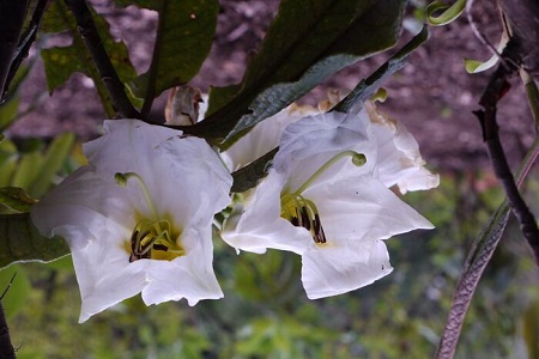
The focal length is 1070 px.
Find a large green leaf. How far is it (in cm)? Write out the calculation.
Position in the image: (344, 105)
Endpoints: (231, 189), (428, 36)
Apparent span = √((428 − 231)² + (189 − 36)²) = 249 px
Actual span ≈ 12.4 cm
Distance = focal length × actual span ÷ apparent span = 1070 × 12.4 ÷ 249 = 53.3 cm
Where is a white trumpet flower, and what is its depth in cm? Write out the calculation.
Position in the image: (139, 215)
Endpoints: (86, 318), (165, 129)
Apparent span = √((165 − 86)² + (318 − 129)²) = 205 px
Actual span ≈ 10.3 cm
Distance = focal length × actual span ÷ apparent span = 1070 × 10.3 ÷ 205 = 53.8 cm
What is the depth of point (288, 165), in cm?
54.1
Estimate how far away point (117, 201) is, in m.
0.54
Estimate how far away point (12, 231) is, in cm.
54.7
